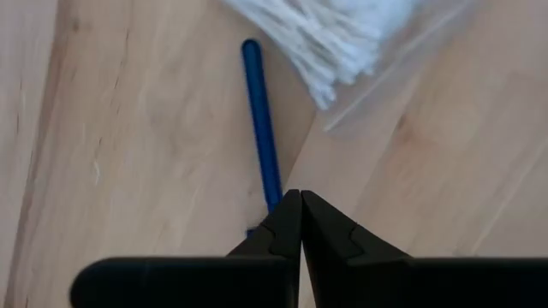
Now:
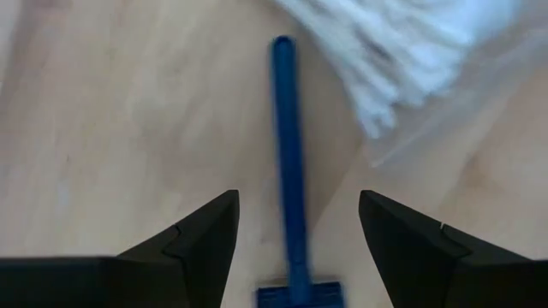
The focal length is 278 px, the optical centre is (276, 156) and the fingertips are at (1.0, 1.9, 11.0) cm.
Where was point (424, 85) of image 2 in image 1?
[353, 69]
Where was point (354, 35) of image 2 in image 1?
[300, 35]
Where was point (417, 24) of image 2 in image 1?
[345, 25]
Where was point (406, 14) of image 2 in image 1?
[336, 19]
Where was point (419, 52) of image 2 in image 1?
[346, 46]
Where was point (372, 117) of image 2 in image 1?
[319, 94]
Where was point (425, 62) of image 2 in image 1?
[350, 53]
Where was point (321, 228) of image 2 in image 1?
[293, 180]
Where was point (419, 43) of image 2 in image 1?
[347, 38]
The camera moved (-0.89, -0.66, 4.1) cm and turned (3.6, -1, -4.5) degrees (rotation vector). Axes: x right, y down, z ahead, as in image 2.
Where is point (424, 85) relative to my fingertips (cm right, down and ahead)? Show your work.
Match in image 1: (353, 69)
Lens distortion: small
With the camera's turn undone = (353, 69) rotated by (-3.6, 1, 4.5) degrees = (363, 94)
Disparity in x = 363 − 424 = -61 px
Pixels from centre = 363 − 276 = 87 px
Depth = (focal length × move right − pixels from centre × move ahead) / disparity = (278 × (-0.89) − 87 × 4.1) / (-61) = (-247.42 − 356.7) / (-61) = -604.12 / (-61) = 9.9 cm
Right of the camera = (x − centre x) × depth / focal length = (424 − 276) × 9.9 / 278 = 5.3 cm
Down from the camera = (y − centre y) × depth / focal length = (85 − 156) × 9.9 / 278 = -2.5 cm
From the fingertips = (right, down, depth) − fingertips = (5.3, -2.5, 9.9) − (1.0, 1.9, 11.0) = (4.3, -4.4, -1.1) cm
Would the fingertips close on that exact spot? no
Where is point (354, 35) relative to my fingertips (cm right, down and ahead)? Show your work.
Match in image 1: (300, 35)
Lens distortion: small
With the camera's turn undone = (300, 35) rotated by (-3.6, 1, 4.5) degrees = (313, 57)
Disparity in x = 313 − 354 = -41 px
Pixels from centre = 313 − 276 = 37 px
Depth = (focal length × move right − pixels from centre × move ahead) / disparity = (278 × (-0.89) − 37 × 4.1) / (-41) = (-247.42 − 151.7) / (-41) = -399.12 / (-41) = 9.7 cm
Right of the camera = (x − centre x) × depth / focal length = (354 − 276) × 9.7 / 278 = 2.7 cm
Down from the camera = (y − centre y) × depth / focal length = (35 − 156) × 9.7 / 278 = -4.2 cm
From the fingertips = (right, down, depth) − fingertips = (2.7, -4.2, 9.7) − (1.0, 1.9, 11.0) = (1.7, -6.1, -1.3) cm
Would the fingertips close on that exact spot? no
